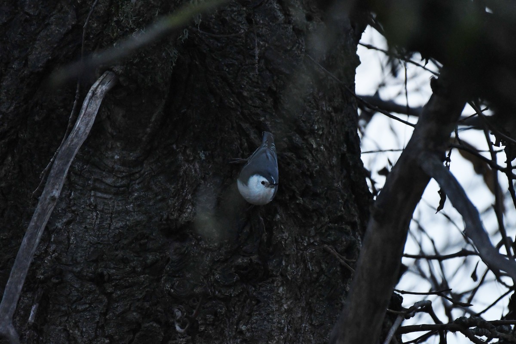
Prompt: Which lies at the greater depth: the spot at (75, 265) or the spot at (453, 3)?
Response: the spot at (75, 265)

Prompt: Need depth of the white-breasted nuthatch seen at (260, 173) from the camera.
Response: 1.117 m

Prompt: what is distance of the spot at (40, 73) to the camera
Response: 1.116 m

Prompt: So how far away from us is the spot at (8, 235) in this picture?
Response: 1.125 m

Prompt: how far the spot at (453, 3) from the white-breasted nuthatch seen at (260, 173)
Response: 0.512 m

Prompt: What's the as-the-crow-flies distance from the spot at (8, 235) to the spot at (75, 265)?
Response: 0.116 m

